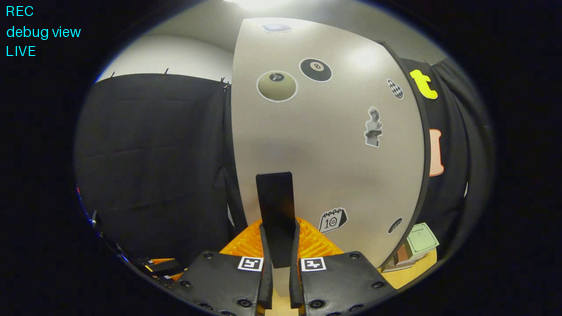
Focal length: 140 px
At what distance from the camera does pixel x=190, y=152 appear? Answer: ~954 millimeters.
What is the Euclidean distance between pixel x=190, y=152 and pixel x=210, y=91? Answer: ~737 millimeters.
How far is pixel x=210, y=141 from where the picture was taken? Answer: ~1079 millimeters.
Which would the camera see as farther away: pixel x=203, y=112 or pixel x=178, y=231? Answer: Pixel x=203, y=112.
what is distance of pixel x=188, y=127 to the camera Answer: ~951 millimeters.
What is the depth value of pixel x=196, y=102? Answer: ~1006 millimeters.
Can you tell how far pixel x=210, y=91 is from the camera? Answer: ~1100 millimeters.
